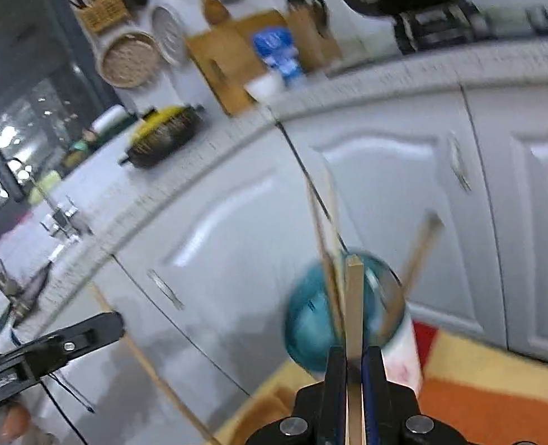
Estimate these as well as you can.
Which of the spot at pixel <70, 354> and the spot at pixel <515, 113> is the camera farther from? Answer in a sentence.
Looking at the spot at pixel <70, 354> and the spot at pixel <515, 113>, the one further back is the spot at pixel <515, 113>.
Estimate depth: the spot at pixel <376, 45>. Answer in a sentence.
The spot at pixel <376, 45> is at a depth of 42.0 inches.
What is the distance between the camera and the spot at pixel <151, 195>? Answer in a sentence.
The camera depth at the spot at pixel <151, 195> is 24.6 inches.
